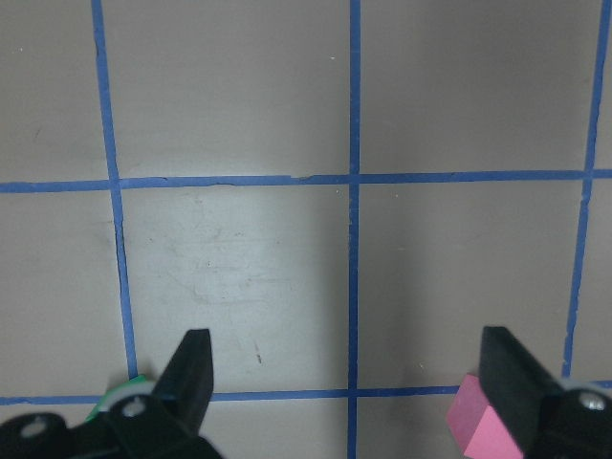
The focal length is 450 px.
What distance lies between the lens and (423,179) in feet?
1.473

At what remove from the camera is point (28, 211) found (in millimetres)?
443

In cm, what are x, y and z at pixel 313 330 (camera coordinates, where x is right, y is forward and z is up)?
(-0.1, 47.9, -11.0)

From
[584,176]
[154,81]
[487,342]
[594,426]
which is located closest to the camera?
[594,426]

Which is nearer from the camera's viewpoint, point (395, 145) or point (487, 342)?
point (487, 342)

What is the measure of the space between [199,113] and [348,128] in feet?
0.474

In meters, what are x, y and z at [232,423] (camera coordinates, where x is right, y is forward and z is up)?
(-0.090, 0.499, -0.218)

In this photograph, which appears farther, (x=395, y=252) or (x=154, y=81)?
(x=395, y=252)

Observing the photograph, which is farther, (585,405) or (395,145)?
(395,145)

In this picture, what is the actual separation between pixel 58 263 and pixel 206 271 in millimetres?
149

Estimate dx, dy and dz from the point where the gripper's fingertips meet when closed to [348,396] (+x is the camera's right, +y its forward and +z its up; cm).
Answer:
(2.7, 33.7, -14.8)

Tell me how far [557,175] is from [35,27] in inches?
20.49

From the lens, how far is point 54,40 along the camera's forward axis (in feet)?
1.350

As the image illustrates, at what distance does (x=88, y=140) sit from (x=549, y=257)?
0.481 meters

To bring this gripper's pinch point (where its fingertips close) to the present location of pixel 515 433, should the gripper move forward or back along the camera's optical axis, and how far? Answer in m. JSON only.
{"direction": "back", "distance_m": 0.041}

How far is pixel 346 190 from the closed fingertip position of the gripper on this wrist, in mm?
300

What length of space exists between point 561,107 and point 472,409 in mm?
317

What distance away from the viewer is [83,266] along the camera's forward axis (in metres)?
0.457

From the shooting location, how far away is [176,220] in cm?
45.0

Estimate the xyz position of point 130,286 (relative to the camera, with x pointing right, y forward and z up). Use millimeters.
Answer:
(-190, 463, -61)

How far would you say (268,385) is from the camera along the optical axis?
0.491m

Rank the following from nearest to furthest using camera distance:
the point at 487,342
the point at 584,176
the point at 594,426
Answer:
the point at 594,426
the point at 487,342
the point at 584,176

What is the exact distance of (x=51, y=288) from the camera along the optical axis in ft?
1.510

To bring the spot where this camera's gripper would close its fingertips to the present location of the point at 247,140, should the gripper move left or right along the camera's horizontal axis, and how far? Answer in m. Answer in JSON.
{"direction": "left", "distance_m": 0.076}

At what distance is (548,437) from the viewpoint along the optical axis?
3.27 inches

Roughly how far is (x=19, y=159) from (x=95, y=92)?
10.1 cm

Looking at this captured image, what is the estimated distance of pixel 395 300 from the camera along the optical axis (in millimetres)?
475
